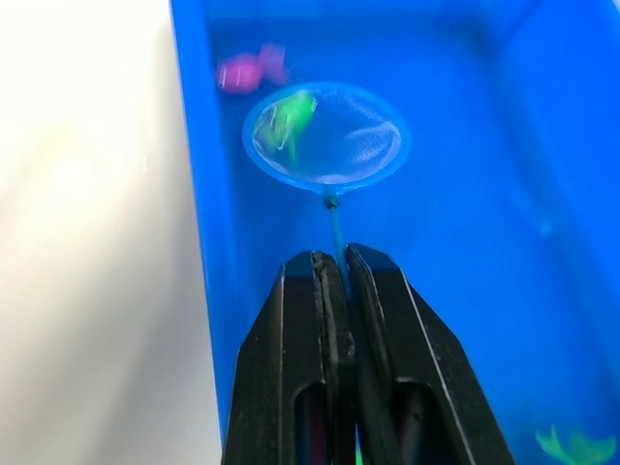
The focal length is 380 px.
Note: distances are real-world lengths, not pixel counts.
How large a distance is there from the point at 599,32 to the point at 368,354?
21.3cm

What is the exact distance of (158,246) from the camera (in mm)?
187

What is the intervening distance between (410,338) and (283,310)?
22 mm

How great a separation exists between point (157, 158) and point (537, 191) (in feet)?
0.685

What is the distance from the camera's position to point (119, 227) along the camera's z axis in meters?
0.188

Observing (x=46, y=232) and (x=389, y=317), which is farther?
(x=46, y=232)

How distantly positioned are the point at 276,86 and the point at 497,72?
0.139 m

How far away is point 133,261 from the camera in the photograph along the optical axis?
0.184m

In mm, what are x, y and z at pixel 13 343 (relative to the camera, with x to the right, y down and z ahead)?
(-130, 50, 163)

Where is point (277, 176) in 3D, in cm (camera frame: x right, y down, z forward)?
(-1.3, -2.1, 14.8)

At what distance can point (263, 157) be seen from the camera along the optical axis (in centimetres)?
15.0

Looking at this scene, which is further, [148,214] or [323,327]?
[148,214]

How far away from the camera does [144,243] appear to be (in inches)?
7.36

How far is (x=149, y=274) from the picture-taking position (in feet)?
0.599

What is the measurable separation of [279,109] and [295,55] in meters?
0.056

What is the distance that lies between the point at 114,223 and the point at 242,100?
0.089 meters

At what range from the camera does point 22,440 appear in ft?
0.503

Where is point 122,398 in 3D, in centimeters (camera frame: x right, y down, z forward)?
(-8.2, 7.4, 16.4)

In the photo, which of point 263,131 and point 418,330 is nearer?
point 418,330

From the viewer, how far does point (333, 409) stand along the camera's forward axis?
61mm

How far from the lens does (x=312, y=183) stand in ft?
0.496
